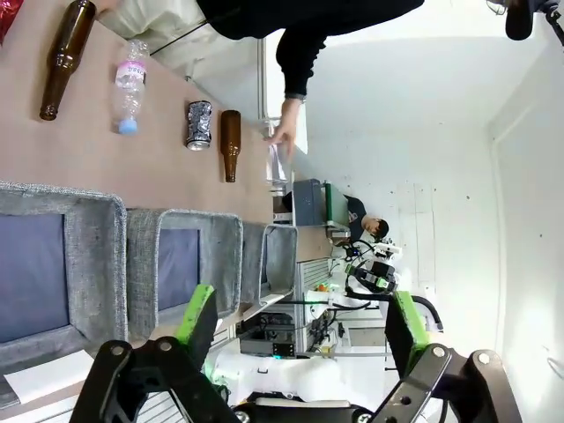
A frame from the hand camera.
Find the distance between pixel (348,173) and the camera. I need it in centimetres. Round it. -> approximately 331 centimetres
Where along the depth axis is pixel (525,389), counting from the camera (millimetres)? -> approximately 1860 millimetres
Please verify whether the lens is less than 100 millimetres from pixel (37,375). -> no
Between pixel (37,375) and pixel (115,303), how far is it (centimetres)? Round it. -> approximately 15 centimetres
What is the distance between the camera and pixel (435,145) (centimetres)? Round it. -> approximately 295 centimetres
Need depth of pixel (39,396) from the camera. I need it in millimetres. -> approximately 243 millimetres
